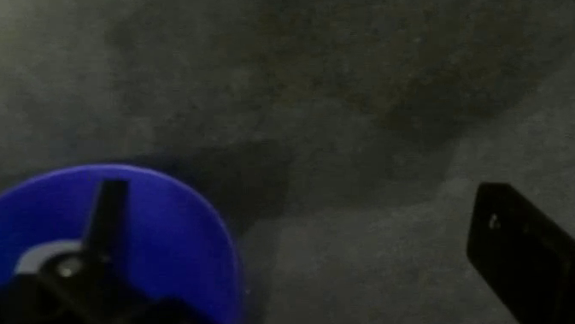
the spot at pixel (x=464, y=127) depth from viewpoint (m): 0.196
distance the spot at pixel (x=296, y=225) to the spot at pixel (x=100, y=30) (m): 0.092
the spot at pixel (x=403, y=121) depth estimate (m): 0.190
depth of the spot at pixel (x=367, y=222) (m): 0.213
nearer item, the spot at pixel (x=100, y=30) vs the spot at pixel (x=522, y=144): spot at pixel (x=100, y=30)
